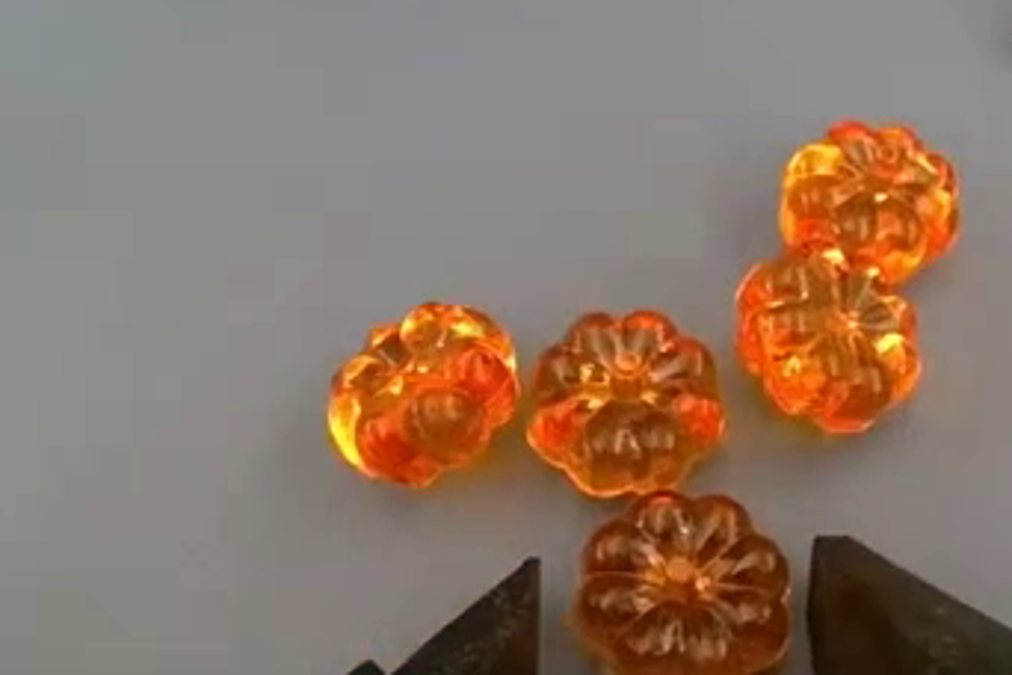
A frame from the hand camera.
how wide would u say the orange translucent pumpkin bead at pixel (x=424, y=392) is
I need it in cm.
Around 2.5 centimeters.

